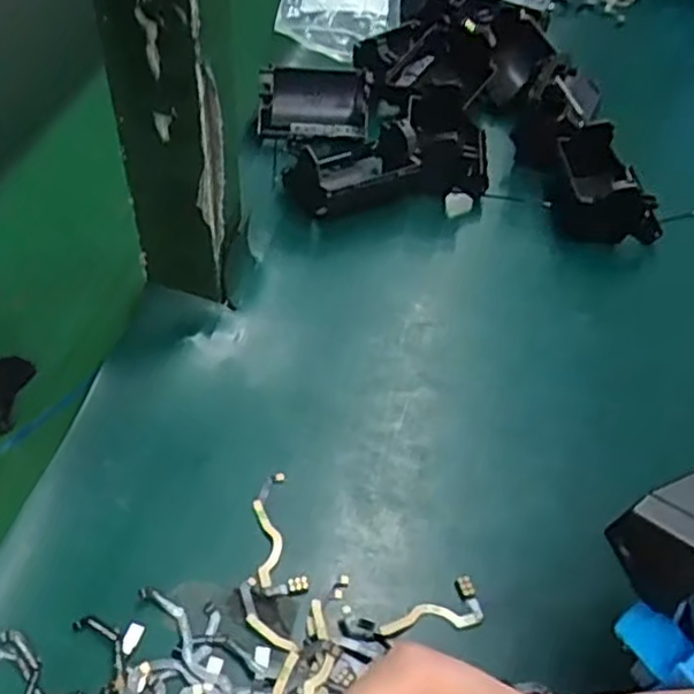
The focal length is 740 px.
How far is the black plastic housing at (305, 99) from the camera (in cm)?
48.8
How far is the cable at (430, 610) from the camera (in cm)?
27.4
